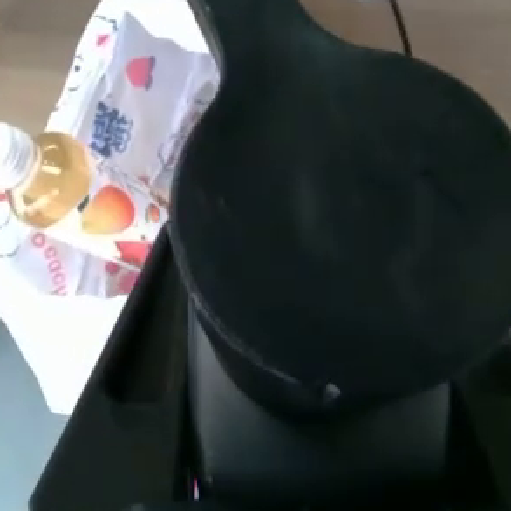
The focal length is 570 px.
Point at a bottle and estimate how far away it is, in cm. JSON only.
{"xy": [35, 168], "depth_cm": 37.1}
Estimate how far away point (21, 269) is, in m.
0.501
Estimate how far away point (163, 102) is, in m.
0.525
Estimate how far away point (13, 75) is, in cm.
75.1
